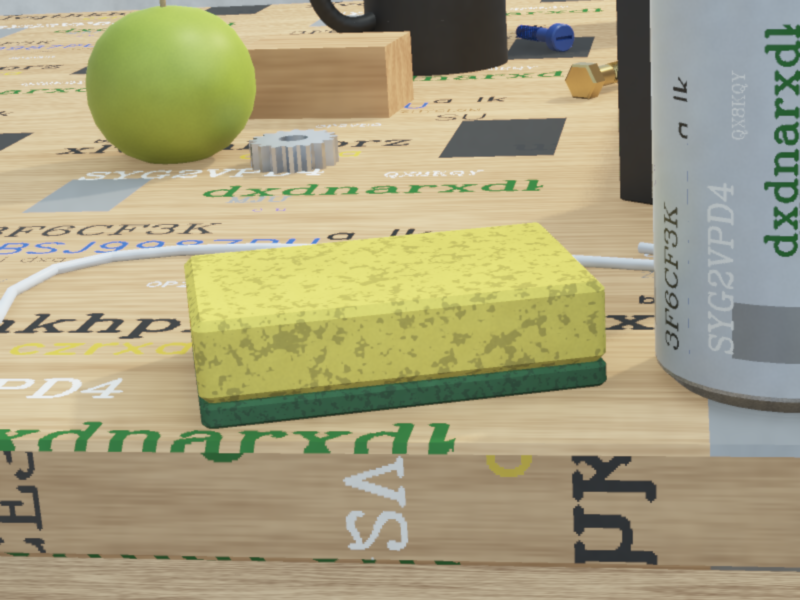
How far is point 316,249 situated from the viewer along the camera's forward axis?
42.4 cm

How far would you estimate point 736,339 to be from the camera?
14.22 inches

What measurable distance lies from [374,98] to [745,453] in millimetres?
413

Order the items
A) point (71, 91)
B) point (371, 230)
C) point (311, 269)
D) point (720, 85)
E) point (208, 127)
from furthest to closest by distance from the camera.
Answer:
point (71, 91) > point (208, 127) > point (371, 230) > point (311, 269) > point (720, 85)

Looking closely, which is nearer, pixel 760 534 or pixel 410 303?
pixel 760 534

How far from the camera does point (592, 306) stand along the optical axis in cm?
38.1

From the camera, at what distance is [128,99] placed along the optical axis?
2.069 feet

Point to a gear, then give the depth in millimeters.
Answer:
(294, 151), 633 millimeters

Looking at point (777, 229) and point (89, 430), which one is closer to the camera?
point (777, 229)

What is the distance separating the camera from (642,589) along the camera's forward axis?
208.1 centimetres

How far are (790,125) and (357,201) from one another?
260 millimetres

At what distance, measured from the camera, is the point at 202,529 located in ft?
1.228

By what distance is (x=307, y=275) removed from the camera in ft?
1.316

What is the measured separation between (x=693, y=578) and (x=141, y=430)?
1807 millimetres

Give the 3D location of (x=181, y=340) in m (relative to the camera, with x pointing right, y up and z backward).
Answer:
(-0.059, -0.011, -0.441)

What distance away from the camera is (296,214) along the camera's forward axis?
1.871 feet

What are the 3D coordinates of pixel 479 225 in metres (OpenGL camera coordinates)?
(0.026, 0.025, -0.541)

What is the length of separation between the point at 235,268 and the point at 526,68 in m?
0.459

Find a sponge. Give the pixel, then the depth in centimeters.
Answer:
(391, 324), 37.5 centimeters
